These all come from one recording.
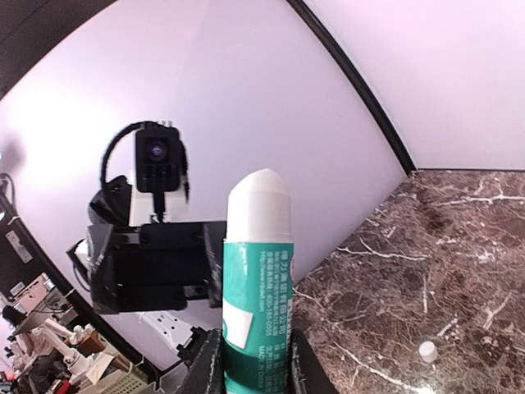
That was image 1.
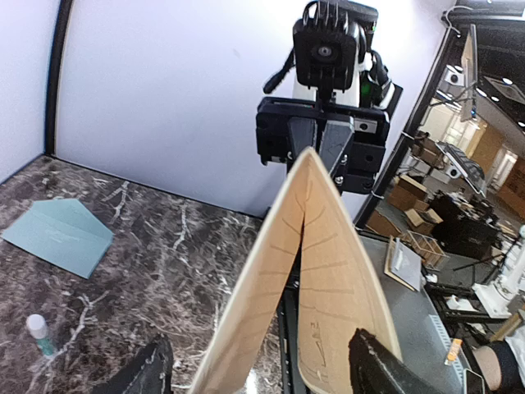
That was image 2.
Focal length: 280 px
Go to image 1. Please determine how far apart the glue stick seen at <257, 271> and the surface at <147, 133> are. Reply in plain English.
~15.4 centimetres
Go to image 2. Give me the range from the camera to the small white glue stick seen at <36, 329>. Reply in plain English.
The camera is 23.8 centimetres from the small white glue stick seen at <36, 329>.
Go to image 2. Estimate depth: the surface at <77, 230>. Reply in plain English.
Close to 49.5 centimetres.
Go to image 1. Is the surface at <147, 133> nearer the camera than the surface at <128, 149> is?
yes
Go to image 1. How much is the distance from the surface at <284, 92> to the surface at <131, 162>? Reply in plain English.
~43.3 centimetres
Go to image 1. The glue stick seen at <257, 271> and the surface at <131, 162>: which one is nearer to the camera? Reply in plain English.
The glue stick seen at <257, 271> is in front.
